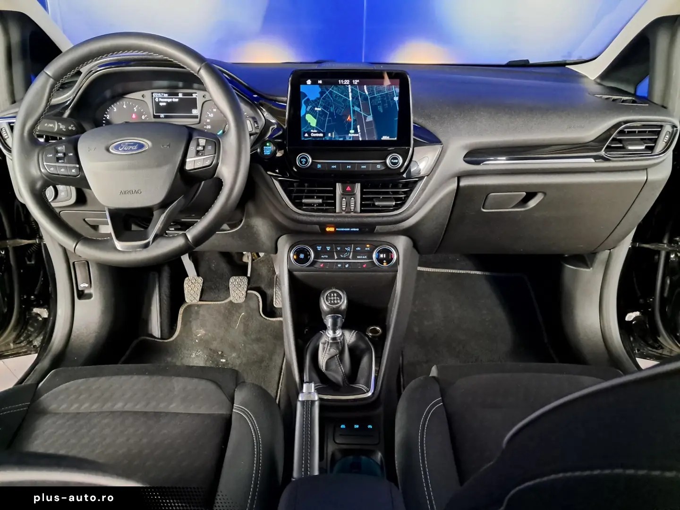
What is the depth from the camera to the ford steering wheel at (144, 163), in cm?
86.0
